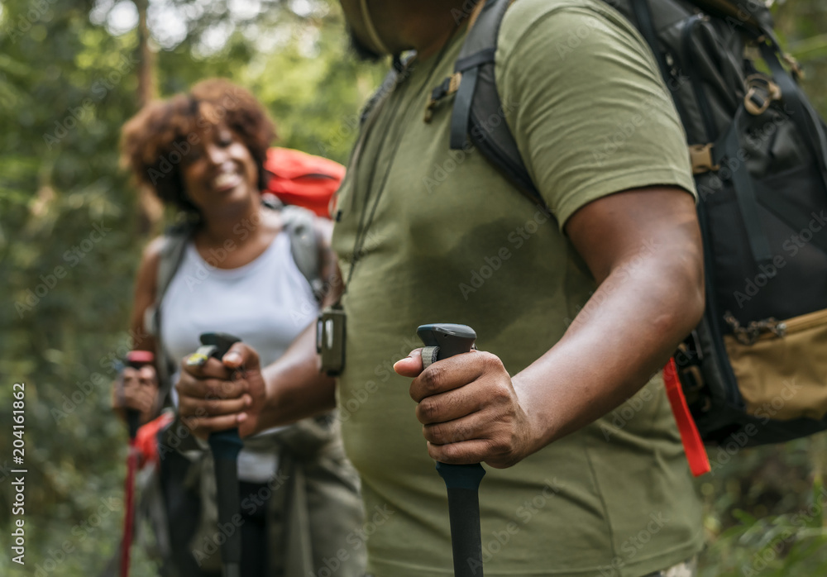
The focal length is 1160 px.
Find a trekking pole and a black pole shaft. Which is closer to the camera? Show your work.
Trekking pole: pixel (131, 460), depth ~ 224.9 cm
Black pole shaft: pixel (226, 471), depth ~ 147.2 cm
Comparison: 147.2 < 224.9
Answer: black pole shaft
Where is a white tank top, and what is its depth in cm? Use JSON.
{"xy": [240, 312], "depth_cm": 214.8}
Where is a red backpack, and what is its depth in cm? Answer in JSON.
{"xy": [303, 178], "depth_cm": 245.9}
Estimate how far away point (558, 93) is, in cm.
119.9
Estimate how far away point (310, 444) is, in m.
2.073
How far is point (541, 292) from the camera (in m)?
1.260
